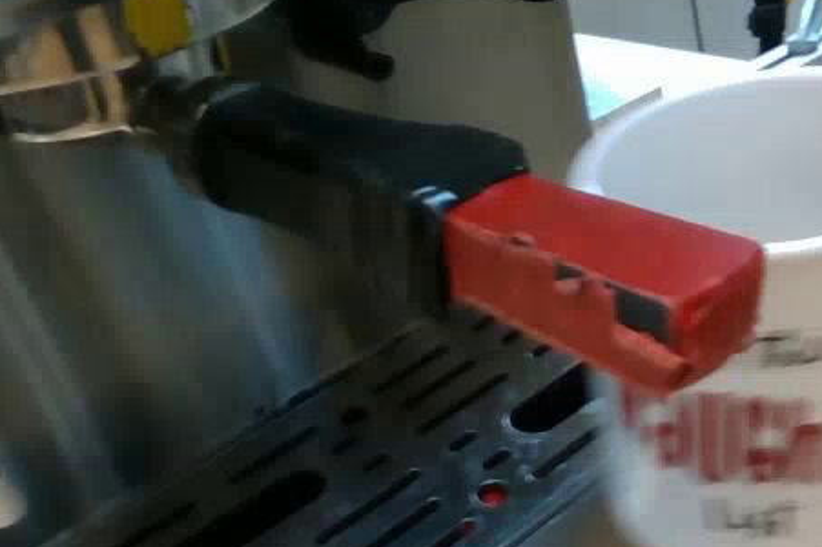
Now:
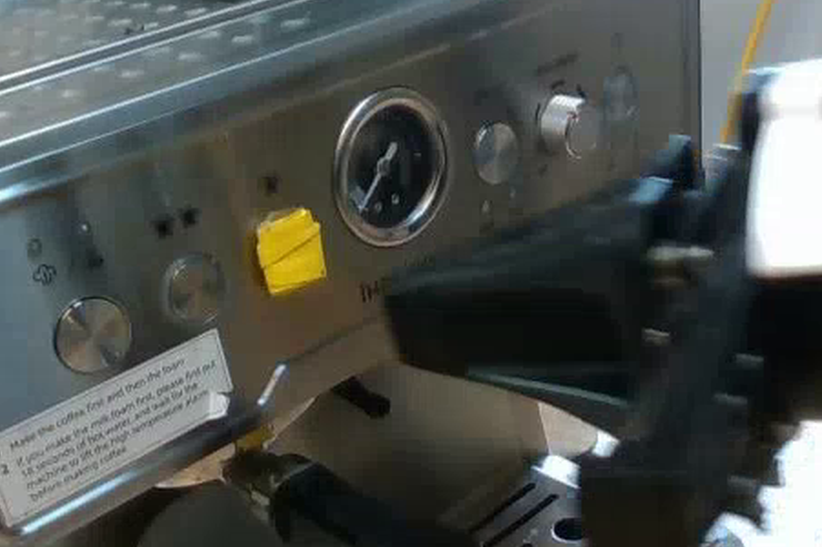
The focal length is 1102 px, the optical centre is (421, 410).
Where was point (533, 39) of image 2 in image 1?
out of view
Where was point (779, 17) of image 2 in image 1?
out of view
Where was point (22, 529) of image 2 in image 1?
out of view
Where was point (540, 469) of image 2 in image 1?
hidden
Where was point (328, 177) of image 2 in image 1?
out of view
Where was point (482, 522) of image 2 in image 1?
hidden
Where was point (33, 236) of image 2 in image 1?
out of view
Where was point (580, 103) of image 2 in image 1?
out of view
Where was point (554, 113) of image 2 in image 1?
out of view
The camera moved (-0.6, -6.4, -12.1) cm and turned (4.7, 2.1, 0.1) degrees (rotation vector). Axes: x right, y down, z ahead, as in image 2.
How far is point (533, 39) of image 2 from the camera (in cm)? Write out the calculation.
In image 1: out of view, so can't triangulate
Depth by eye ≈ 36.3 cm
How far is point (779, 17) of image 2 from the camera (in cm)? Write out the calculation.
In image 1: out of view, so can't triangulate
Depth by eye ≈ 145.4 cm
